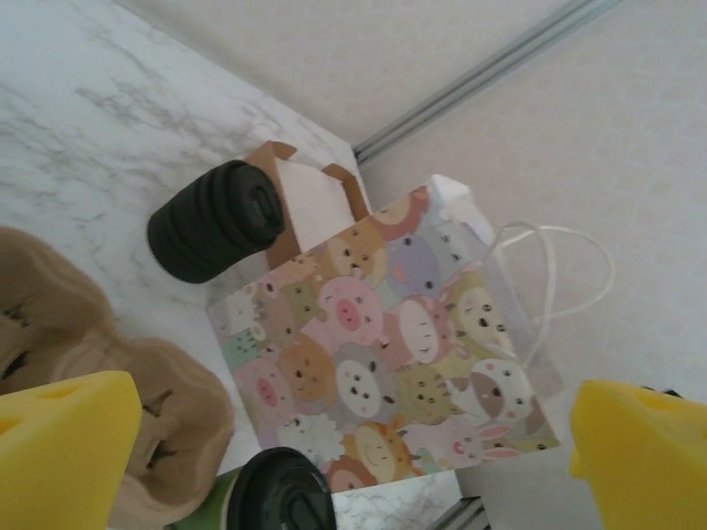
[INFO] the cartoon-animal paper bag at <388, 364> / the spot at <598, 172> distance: 0.582 metres
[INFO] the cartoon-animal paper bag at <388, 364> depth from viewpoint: 0.345 metres
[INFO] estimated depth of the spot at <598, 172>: 0.717 metres
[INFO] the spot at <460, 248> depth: 0.308 metres
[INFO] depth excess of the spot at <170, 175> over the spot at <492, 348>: 0.171 metres
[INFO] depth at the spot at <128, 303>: 0.378 metres
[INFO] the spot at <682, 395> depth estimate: 0.616 metres
